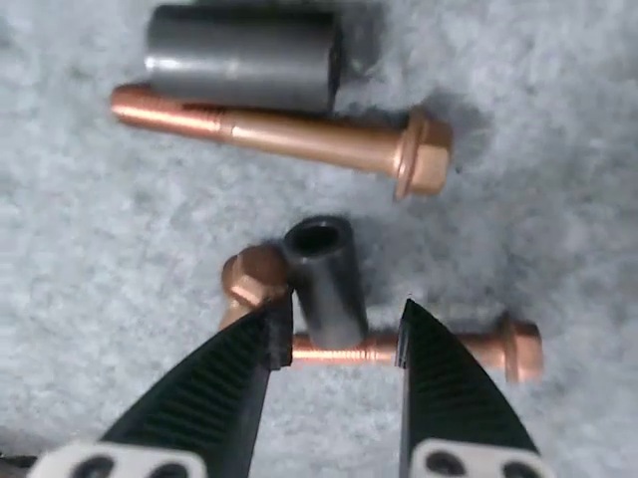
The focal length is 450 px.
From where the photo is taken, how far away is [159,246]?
0.448ft

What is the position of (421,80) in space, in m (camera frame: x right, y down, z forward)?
(0.020, -0.035, 0.098)

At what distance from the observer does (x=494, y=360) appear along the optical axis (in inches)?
4.99

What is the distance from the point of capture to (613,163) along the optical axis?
10.2 centimetres

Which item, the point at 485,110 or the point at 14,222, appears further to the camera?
the point at 14,222

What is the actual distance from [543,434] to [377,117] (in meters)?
0.134

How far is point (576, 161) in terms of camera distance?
4.07 inches

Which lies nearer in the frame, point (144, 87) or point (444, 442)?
point (444, 442)

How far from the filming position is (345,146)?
9.7 cm

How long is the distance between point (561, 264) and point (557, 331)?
25 millimetres

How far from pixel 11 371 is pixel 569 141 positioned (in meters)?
0.224

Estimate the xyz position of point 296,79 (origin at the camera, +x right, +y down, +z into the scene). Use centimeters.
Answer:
(-0.6, -3.0, 8.5)

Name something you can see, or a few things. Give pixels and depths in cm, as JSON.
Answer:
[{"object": "black sleeve", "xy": [325, 274], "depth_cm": 11.1}]

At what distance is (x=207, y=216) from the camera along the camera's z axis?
12.7 centimetres

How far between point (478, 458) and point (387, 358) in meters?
0.063

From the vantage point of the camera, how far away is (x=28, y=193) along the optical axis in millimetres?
132

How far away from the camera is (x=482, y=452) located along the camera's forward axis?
74mm

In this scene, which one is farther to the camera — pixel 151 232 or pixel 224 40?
pixel 151 232
